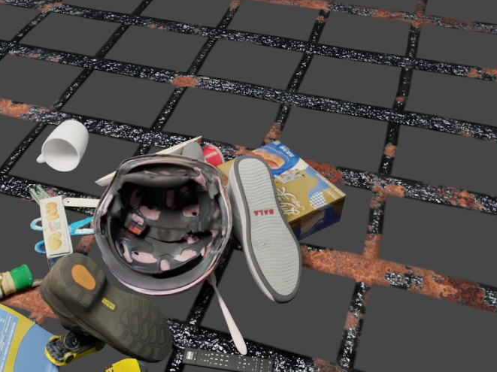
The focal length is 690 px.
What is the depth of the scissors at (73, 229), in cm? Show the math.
Opposite edges: (30, 225), (90, 223)
Physical size parallel to the image plane ≈ 11.4 cm
Size in the image = √((90 - 30)² + (225 - 223)²) = 60 px
Distance = focal length · physical size / size in the image = 690 · 11.4 / 60 = 131.1 cm
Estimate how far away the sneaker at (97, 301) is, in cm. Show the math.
Opposite edges: (49, 271), (168, 356)
Physical size parallel to the image plane ≈ 22.6 cm
Size in the image = √((168 - 49)² + (356 - 271)²) = 146 px
Distance = focal length · physical size / size in the image = 690 · 22.6 / 146 = 106.8 cm
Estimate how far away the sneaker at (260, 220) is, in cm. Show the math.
Opposite edges: (234, 159), (290, 300)
Physical size parallel to the image plane ≈ 26.8 cm
Size in the image = √((290 - 234)² + (300 - 159)²) = 152 px
Distance = focal length · physical size / size in the image = 690 · 26.8 / 152 = 121.7 cm
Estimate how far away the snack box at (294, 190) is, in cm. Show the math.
Opposite edges: (274, 141), (322, 230)
Physical size parallel to the image plane ≈ 19.3 cm
Size in the image = √((322 - 274)² + (230 - 141)²) = 101 px
Distance = focal length · physical size / size in the image = 690 · 19.3 / 101 = 131.9 cm
